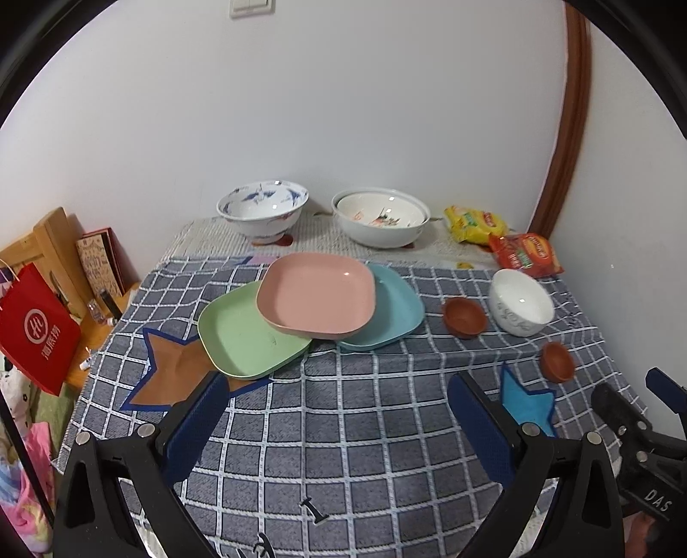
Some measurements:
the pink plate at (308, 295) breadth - 14.6 centimetres
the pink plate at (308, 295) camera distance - 35.1 centimetres
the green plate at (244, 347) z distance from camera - 32.1 centimetres
